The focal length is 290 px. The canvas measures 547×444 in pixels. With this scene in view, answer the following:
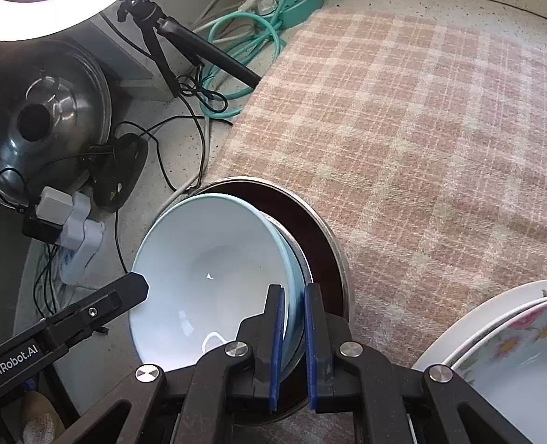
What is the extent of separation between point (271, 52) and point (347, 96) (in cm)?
18.4

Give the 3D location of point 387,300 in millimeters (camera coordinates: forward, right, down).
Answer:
(180, 77, 54)

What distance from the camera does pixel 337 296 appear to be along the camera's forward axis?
0.132 metres

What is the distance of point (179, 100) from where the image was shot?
0.412 metres

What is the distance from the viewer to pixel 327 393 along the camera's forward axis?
0.065 metres

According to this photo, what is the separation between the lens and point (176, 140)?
380mm

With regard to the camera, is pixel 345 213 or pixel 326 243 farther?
pixel 345 213

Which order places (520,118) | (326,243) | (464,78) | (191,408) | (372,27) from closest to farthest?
(191,408) → (326,243) → (520,118) → (464,78) → (372,27)

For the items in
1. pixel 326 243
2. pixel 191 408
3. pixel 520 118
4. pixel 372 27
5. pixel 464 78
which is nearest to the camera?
pixel 191 408

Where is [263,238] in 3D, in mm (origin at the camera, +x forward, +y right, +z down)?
(143, -5, 8)

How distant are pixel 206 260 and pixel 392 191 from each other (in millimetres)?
137

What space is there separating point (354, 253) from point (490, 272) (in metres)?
0.100

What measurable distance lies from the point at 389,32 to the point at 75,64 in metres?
0.536

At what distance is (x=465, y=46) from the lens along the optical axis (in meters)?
0.198

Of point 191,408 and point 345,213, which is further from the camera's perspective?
point 345,213

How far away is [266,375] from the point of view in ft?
0.232

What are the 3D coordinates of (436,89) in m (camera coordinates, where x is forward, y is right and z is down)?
(0.201, 0.139, -0.115)

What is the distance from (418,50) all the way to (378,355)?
27.6 centimetres

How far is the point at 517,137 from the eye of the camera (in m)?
0.159

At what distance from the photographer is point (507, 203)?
153 millimetres

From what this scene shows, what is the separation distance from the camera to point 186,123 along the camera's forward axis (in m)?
0.382

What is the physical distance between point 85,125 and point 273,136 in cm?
40.1

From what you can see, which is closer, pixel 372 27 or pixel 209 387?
pixel 209 387
